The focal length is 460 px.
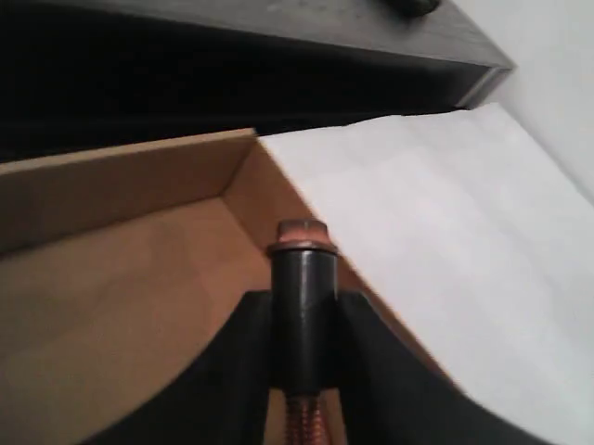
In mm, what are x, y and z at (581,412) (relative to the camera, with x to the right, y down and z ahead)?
(203, 150, 331)

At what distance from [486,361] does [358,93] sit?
25.2 centimetres

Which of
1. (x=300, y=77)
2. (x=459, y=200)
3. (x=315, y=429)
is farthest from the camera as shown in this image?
(x=459, y=200)

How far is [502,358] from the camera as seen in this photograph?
0.32 metres

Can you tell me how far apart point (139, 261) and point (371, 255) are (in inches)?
6.28

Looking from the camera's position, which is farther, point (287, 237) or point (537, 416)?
point (537, 416)

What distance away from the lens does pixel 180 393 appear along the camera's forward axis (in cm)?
7.2

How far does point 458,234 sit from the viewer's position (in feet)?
1.31

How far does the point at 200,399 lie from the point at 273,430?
5.69 inches

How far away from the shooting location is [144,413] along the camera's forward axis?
0.218 ft

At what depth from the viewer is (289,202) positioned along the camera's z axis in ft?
0.78

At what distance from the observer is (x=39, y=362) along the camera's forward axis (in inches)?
6.64

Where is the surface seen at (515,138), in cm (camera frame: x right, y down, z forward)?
(30.4, -9.0, 64.6)

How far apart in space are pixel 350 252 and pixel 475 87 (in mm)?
417

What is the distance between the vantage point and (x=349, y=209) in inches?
13.19

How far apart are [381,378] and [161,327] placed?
0.15 metres

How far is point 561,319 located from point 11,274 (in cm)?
41.0

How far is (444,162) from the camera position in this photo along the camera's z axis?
1.560 ft

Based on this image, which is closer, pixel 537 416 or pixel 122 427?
pixel 122 427

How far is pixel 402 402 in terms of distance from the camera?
69mm

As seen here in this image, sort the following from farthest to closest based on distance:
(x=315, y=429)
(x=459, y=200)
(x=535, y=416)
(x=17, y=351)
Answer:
(x=459, y=200) > (x=535, y=416) > (x=17, y=351) > (x=315, y=429)

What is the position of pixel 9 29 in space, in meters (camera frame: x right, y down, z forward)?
(-0.121, -0.073, 0.194)

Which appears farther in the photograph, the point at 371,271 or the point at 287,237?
the point at 371,271
